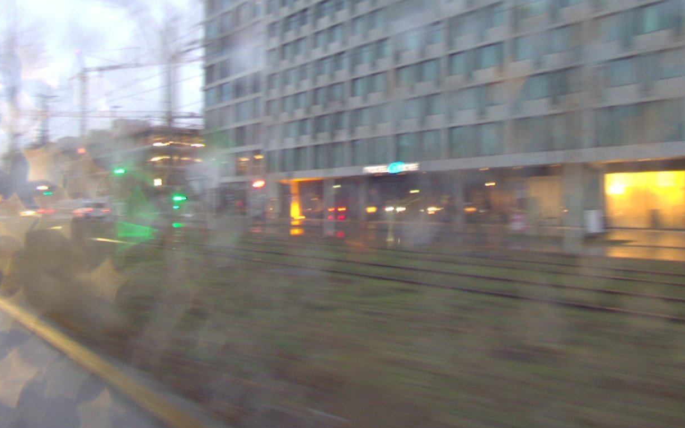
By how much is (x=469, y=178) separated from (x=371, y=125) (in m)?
10.6

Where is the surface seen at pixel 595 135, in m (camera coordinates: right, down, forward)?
(16.02, -4.84, 35.17)

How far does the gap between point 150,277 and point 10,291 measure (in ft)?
7.44

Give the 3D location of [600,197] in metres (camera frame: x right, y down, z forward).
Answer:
(16.85, -1.09, 36.38)

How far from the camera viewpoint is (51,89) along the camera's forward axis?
1575 centimetres

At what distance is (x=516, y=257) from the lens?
13.8 m

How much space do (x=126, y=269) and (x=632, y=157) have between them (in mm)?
30884

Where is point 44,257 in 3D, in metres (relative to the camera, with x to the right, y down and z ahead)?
(-7.53, 1.06, 14.16)

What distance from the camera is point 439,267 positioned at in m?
11.5

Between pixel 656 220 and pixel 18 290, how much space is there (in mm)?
34814

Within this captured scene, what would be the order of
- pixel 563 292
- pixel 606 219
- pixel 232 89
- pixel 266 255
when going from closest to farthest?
pixel 563 292
pixel 266 255
pixel 606 219
pixel 232 89

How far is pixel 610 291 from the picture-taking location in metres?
8.28

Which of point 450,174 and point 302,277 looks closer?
point 302,277

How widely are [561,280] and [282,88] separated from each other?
53.8 meters

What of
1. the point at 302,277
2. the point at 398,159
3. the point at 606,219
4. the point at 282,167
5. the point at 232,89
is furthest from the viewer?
the point at 232,89

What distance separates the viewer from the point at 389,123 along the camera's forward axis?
159ft

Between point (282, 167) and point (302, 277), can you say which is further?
point (282, 167)

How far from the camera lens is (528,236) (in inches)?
1251

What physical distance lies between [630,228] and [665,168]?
4114mm

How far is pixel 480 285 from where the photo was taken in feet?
28.9

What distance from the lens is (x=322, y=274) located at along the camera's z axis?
9.89 metres

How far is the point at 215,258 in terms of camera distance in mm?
13528
